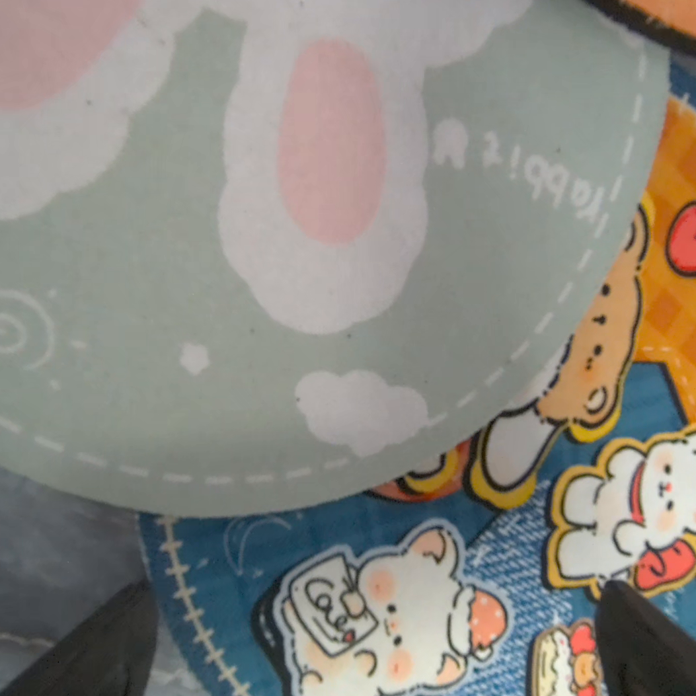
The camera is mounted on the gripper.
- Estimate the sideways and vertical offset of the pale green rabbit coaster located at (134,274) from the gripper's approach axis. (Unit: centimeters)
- 4.3 centimeters left / 6.3 centimeters up.
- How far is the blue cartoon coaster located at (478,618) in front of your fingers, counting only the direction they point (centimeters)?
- 1.2 centimeters.
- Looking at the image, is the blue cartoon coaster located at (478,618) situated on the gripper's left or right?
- Right.
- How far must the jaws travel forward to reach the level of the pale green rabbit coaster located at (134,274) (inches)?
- 0.8 inches.
